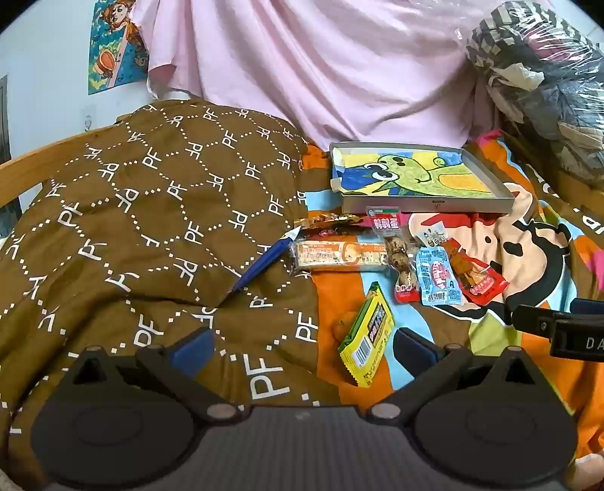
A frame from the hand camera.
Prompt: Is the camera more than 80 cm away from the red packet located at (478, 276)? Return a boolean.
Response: false

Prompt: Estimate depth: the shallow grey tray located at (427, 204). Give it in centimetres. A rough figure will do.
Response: It's about 43 cm away.

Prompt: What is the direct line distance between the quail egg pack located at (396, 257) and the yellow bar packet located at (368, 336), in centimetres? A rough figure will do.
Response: About 15 cm.

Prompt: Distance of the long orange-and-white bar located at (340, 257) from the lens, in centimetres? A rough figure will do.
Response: Looks like 35 cm.

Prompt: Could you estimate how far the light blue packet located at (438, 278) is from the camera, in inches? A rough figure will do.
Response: The light blue packet located at (438, 278) sits about 14 in away.

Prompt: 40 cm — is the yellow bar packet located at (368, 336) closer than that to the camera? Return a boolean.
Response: true

